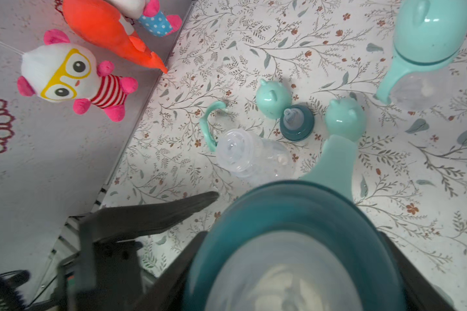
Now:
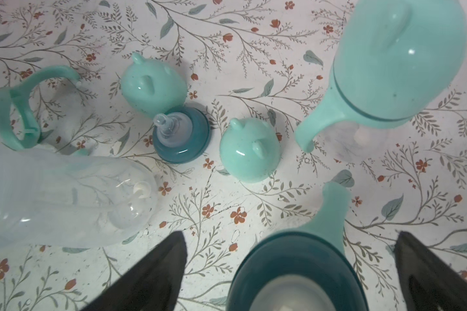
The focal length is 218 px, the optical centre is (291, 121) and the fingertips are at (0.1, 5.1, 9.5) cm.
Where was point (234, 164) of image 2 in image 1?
[338, 129]
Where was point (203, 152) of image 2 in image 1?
[312, 131]
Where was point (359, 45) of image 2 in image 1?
[405, 28]
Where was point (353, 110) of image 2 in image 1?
[412, 64]
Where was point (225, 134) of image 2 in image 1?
[326, 112]
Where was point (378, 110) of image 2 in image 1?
[427, 57]
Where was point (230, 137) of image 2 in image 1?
[331, 112]
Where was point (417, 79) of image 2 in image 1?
[441, 34]
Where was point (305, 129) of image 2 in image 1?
[382, 88]
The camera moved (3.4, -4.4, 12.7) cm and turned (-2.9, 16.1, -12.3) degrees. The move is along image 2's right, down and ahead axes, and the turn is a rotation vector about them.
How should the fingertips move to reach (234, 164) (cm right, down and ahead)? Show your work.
In image 1: (338, 129)
Lens distortion: small
Corrected for the turn = (338, 129) rotated by (2.9, -16.1, 12.3) degrees = (275, 121)
Disparity in y = 121 − 164 = -43 px
Pixels from centre = 121 − 121 = 0 px
Depth = (focal length × move down − pixels from centre × move ahead) / disparity = (218 × (-4.4) − 0 × 12.7) / (-43) = (-959.2 − 0) / (-43) = -959.2 / (-43) = 22.3 cm
Right of the camera ≈ -5.8 cm
Down from the camera ≈ 4.1 cm
From the fingertips = (right, down, depth) − fingertips = (-5.8, 4.1, 22.3) − (0.1, 5.1, 9.5) = (-5.9, -1.0, 12.8) cm
Would closing now pinch that exact spot? no
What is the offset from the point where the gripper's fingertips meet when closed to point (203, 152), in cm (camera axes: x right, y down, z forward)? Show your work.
In image 1: (312, 131)
Lens distortion: small
Corrected for the turn = (312, 131) rotated by (2.9, -16.1, 12.3) degrees = (249, 118)
Disparity in x = 249 − 203 = 46 px
Pixels from centre = 249 − 291 = -42 px
Depth = (focal length × move right − pixels from centre × move ahead) / disparity = (218 × 3.4 − (-42) × 12.7) / 46 = (741.2 − (-533.4)) / 46 = 1274.6 / 46 = 27.7 cm
Right of the camera ≈ -11.1 cm
Down from the camera ≈ 3.6 cm
From the fingertips = (right, down, depth) − fingertips = (-11.1, 3.6, 27.7) − (0.1, 5.1, 9.5) = (-11.2, -1.5, 18.2) cm
Would closing now pinch that exact spot? no
